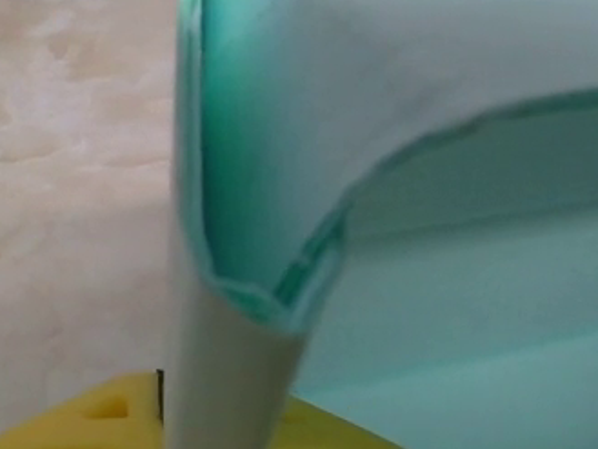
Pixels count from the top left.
The spot at (204, 389) is how far from the spot at (109, 379)? Use millimetres. A rough figure will do. Answer in a sentence.
distance from the spot at (109, 379) to the spot at (204, 389) is roughly 130mm
Check if the spot at (20, 204) is closer to camera than the spot at (569, 420). Yes or no?
no
Quick check: how far is the spot at (388, 389) from the spot at (569, 420)? Use millimetres. A rough figure will do. Answer in a sentence.
The Euclidean distance from the spot at (388, 389) to the spot at (569, 420) measures 36mm.
